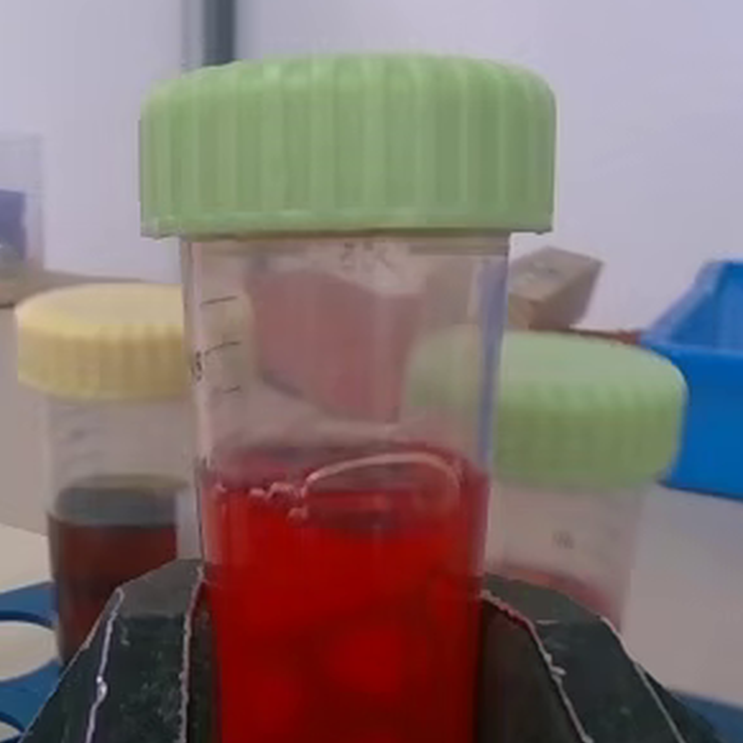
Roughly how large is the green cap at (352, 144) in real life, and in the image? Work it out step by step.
Real size ≈ 3.2 cm
Endpoints: (140, 148), (551, 141)
Apparent size = √((551 - 140)² + (148 - 141)²) = 411 px
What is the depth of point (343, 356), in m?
0.076
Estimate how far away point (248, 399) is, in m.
0.080
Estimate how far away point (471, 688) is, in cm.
8.8
